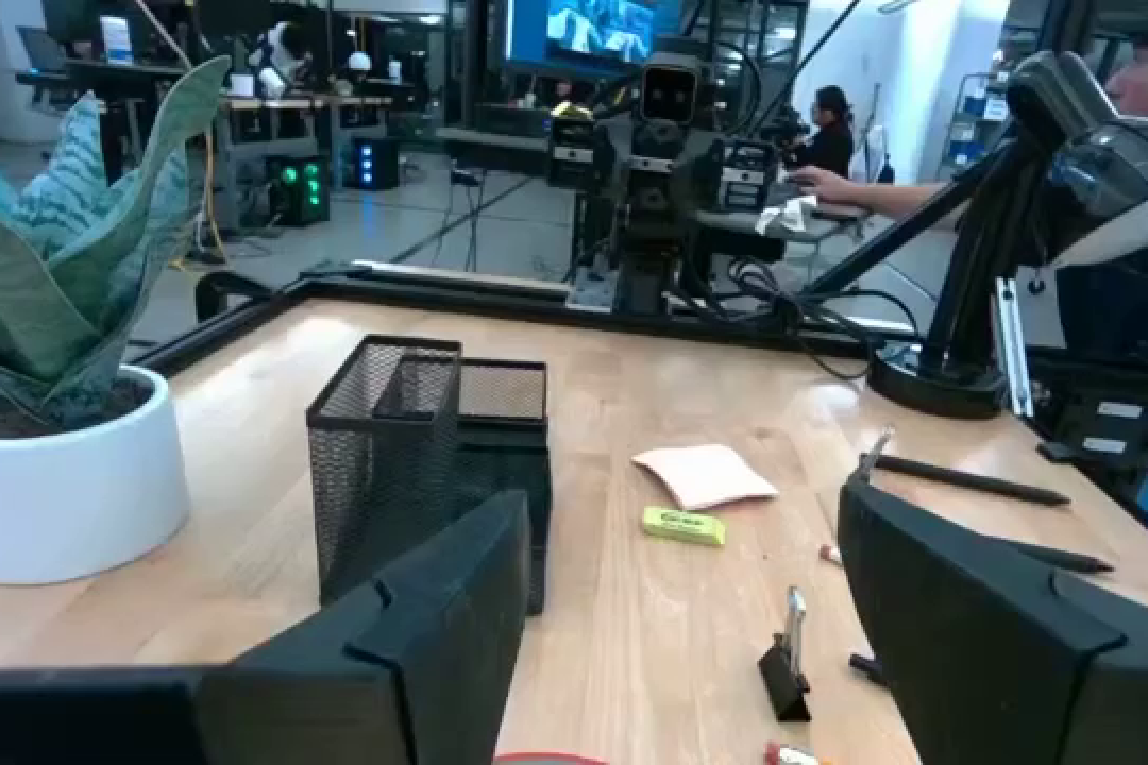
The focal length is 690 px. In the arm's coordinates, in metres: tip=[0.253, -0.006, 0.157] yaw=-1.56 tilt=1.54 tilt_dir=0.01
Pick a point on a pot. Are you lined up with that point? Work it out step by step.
Pot: pixel (60, 502)
Spot straight below the gripper: below the picture
Gap right in the picture ≈ -0.251 m
Gap up in the picture ≈ 0.173 m
Picture right, in the arm's axes = (cos(yaw), sin(yaw)) = (cos(-1.56), sin(-1.56)) = (0.011, -1.000)
Picture up, in the arm's axes = (-sin(yaw), cos(yaw)) = (1.000, 0.011)
Move = gap right × picture right + gap up × picture up = -0.251 × (0.011, -1.000) + 0.173 × (1.000, 0.011) = (0.170, 0.253) m
Target = tip + move = (0.253, -0.006) + (0.170, 0.253) = (0.423, 0.247) m
Length of the move = √(0.170² + 0.253²) = 0.305 m
Lined up (within 0.02 m)? 0.305 ≥ 0.02, so no
